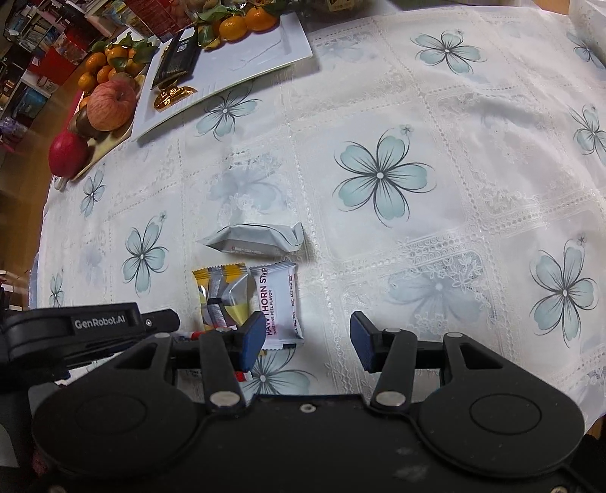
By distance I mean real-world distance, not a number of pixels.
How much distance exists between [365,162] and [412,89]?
9.4 centimetres

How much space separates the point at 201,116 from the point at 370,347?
30.9 centimetres

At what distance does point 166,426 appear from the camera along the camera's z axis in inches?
1.70

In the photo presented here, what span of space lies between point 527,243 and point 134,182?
0.416m

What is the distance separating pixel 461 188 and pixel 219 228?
21.0cm

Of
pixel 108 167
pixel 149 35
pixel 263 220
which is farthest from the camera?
pixel 149 35

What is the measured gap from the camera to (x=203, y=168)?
0.269 metres

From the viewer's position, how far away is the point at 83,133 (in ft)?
1.065

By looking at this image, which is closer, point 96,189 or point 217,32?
point 217,32

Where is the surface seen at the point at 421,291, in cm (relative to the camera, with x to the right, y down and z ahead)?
(8.1, 3.1, 19.2)

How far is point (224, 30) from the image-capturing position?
0.952 feet

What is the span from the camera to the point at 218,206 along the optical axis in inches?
10.01

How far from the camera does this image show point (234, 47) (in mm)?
305

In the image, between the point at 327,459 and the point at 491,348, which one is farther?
the point at 491,348

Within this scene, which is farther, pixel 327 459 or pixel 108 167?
pixel 108 167

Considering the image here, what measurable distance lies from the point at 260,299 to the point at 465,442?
17.8 centimetres

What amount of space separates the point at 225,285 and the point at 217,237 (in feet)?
0.121

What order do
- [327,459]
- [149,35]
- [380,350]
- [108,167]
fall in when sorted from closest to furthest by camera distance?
[327,459] < [380,350] < [108,167] < [149,35]

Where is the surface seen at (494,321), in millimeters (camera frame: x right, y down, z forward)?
(135, 53, 170)

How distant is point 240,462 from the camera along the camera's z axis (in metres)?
0.038

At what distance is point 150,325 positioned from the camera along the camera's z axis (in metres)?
0.161

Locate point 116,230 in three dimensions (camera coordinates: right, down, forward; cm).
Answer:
(-24.2, -2.2, 29.4)

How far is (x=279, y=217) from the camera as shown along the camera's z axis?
234 millimetres
